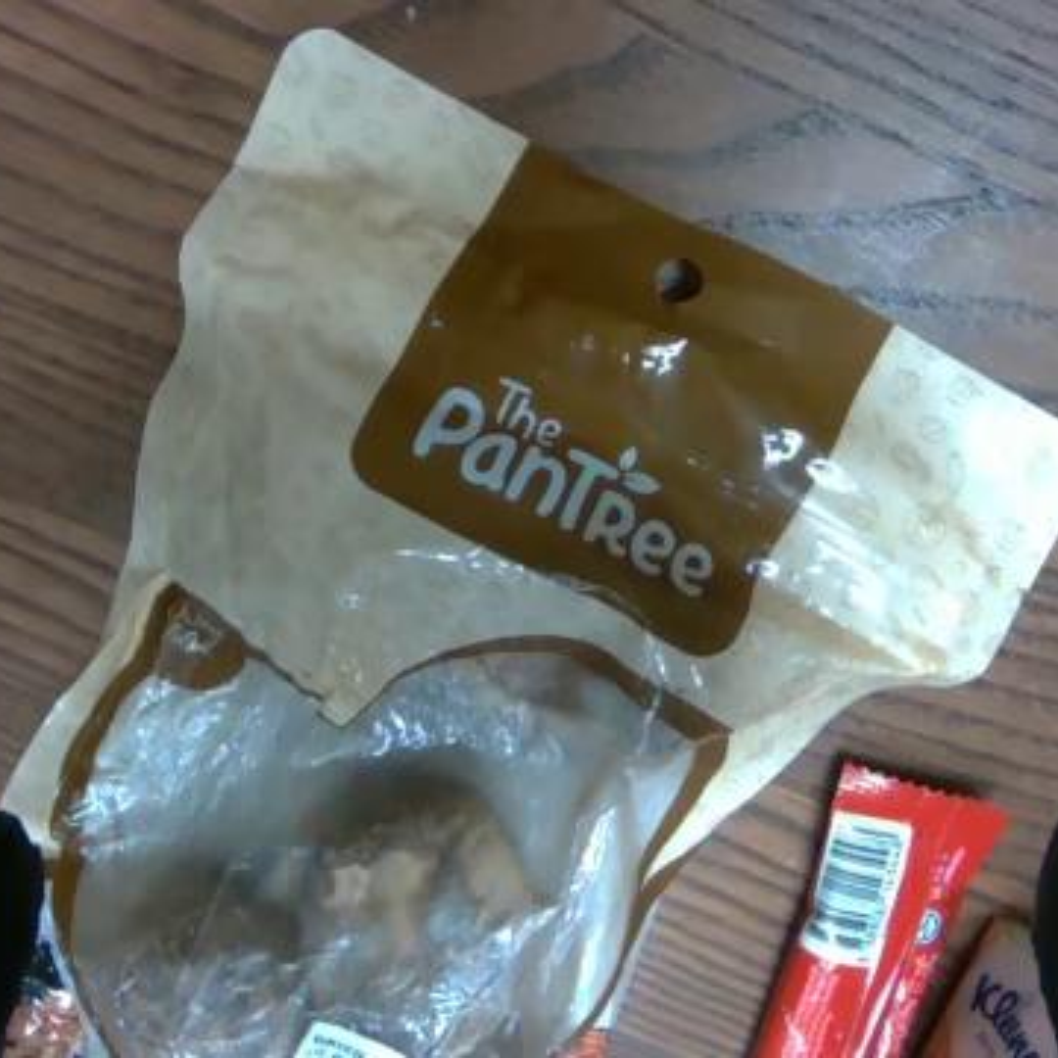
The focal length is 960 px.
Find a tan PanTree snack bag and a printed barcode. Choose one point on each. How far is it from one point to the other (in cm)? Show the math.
Tan PanTree snack bag: pixel (586, 504), depth ≈ 15.4 cm
Printed barcode: pixel (865, 853), depth ≈ 18.9 cm
Offset in the image plane ≈ 9.0 cm
Depth offset = 18.9 - 15.4 = 3.5 cm
Straight-line distance = √(offset in the image plane² + depth offset²) = √(9.0² + 3.5²) = 9.7 cm
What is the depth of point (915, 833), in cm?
18.8
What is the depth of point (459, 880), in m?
0.179
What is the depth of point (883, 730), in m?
0.192
